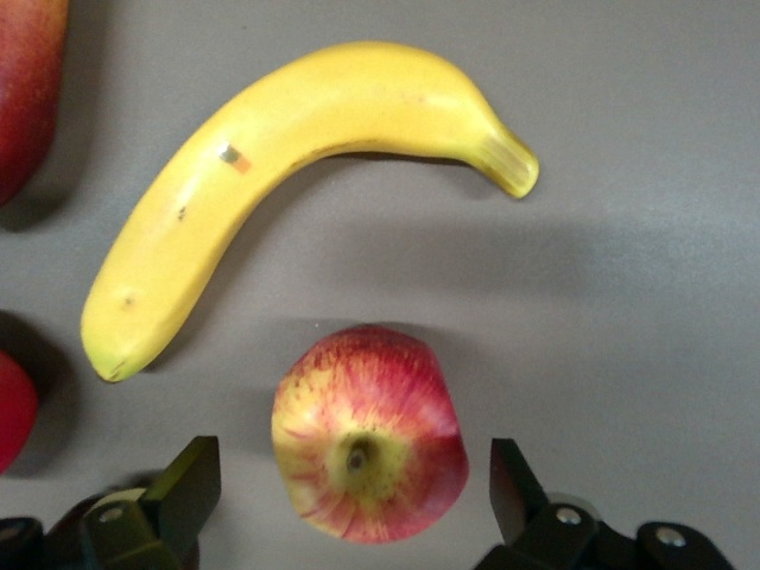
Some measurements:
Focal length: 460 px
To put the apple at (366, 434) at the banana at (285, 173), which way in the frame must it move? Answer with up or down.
up
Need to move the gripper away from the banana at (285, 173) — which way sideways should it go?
right
